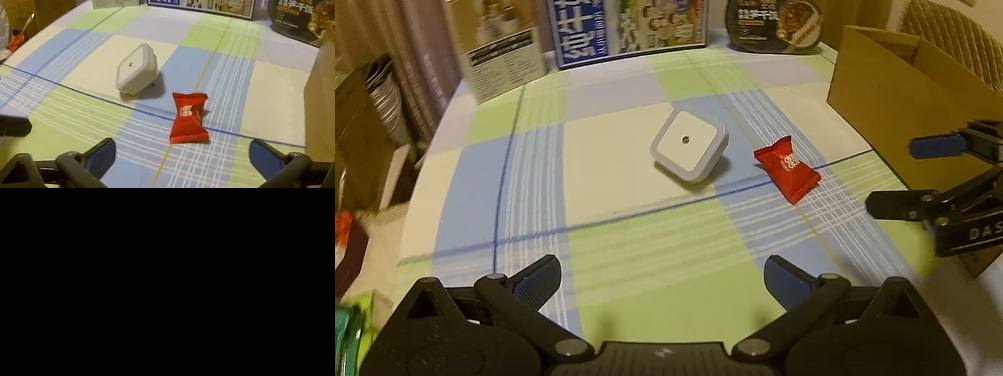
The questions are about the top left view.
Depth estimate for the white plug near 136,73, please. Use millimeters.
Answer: 291 millimeters or so.
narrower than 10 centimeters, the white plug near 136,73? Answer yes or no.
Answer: yes
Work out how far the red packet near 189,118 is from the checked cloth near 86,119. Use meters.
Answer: I'd say 0.138 meters.
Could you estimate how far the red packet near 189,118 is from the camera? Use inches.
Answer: Its depth is about 10.4 inches.
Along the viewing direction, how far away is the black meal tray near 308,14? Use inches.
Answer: 16.7 inches or so.
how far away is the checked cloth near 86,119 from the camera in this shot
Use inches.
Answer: Roughly 11.2 inches.
